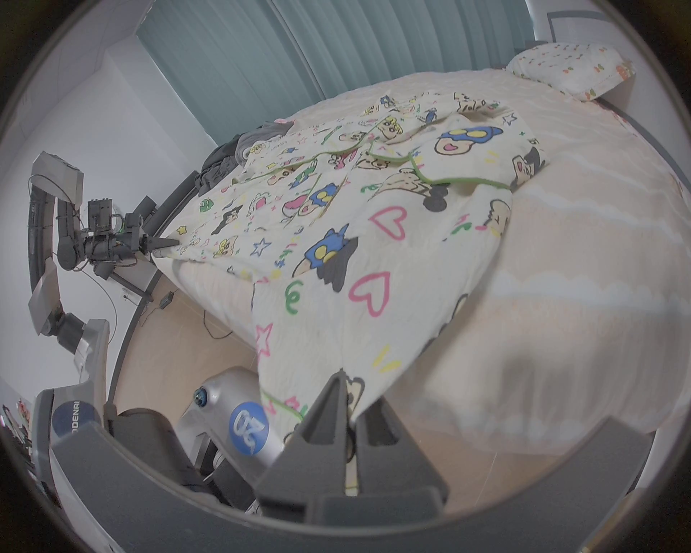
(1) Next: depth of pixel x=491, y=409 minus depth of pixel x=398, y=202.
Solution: -41 mm
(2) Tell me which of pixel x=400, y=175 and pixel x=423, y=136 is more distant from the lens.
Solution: pixel x=423, y=136
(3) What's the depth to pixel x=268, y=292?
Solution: 124 mm
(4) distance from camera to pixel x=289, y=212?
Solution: 188 mm
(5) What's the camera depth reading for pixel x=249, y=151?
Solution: 465 mm
